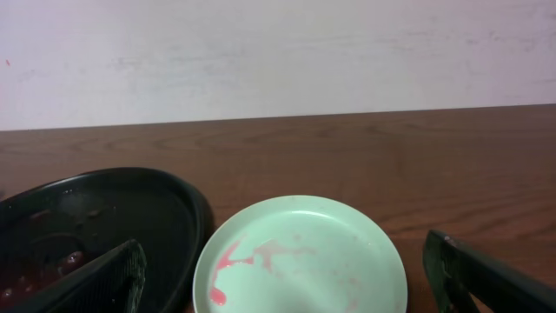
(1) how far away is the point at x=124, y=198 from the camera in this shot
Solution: Roughly 40.8 centimeters from the viewpoint.
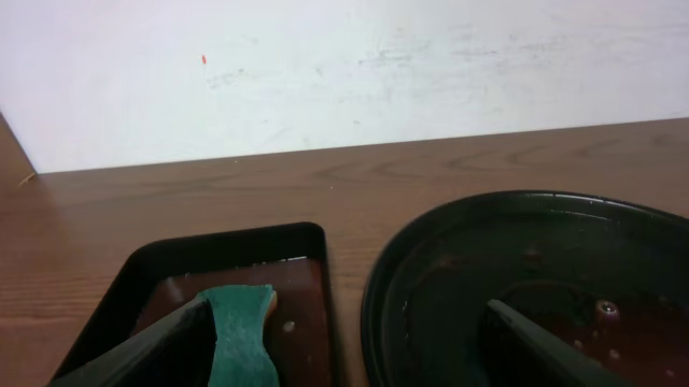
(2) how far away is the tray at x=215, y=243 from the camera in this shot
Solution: Roughly 35.0 centimeters from the viewpoint.
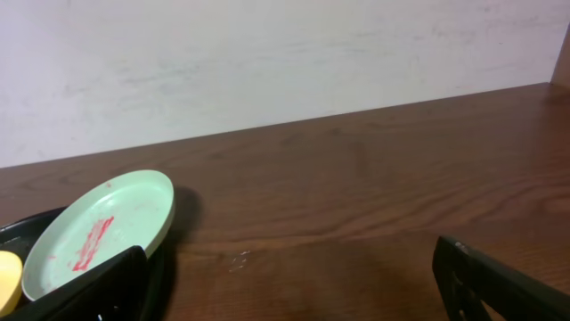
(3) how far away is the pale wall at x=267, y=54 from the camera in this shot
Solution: Roughly 55.4 centimeters from the viewpoint.
